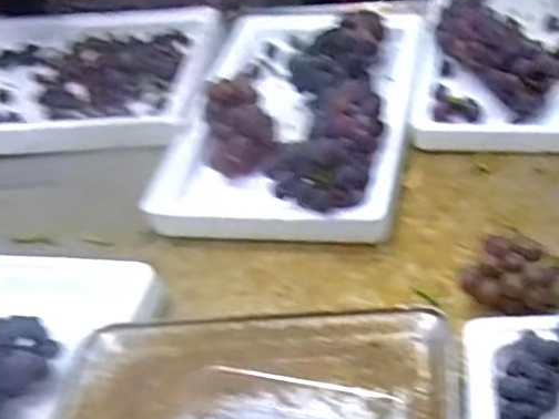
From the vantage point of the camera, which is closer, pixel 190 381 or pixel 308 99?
pixel 190 381

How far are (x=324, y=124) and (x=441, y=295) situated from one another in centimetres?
25.0

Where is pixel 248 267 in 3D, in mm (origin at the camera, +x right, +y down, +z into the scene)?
(-33, 74, 840)

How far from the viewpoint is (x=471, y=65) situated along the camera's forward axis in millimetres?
959

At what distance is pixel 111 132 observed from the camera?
1.065m

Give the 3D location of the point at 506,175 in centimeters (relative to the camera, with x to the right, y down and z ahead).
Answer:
(30.3, -4.8, 84.3)

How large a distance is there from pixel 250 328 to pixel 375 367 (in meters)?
0.122

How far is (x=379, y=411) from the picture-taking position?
527 mm

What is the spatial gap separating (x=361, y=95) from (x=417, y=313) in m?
0.374

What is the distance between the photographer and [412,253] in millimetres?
790

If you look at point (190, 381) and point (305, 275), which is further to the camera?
point (305, 275)

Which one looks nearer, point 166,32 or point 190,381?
point 190,381

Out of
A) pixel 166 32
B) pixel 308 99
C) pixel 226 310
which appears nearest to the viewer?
pixel 226 310

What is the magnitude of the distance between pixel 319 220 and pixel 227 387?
0.913ft

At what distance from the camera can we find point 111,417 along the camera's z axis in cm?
59.0

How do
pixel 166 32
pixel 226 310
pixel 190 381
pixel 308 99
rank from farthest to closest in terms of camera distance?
pixel 166 32 → pixel 308 99 → pixel 226 310 → pixel 190 381

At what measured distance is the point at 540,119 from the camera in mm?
874

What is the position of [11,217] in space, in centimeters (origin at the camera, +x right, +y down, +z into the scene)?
(-34.4, 1.7, 100.4)

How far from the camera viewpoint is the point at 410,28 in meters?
1.050

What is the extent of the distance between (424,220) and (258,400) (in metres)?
0.362

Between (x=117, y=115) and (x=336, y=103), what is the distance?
1.370 ft

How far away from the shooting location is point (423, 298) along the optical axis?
0.734 m

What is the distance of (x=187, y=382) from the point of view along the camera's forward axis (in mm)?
594
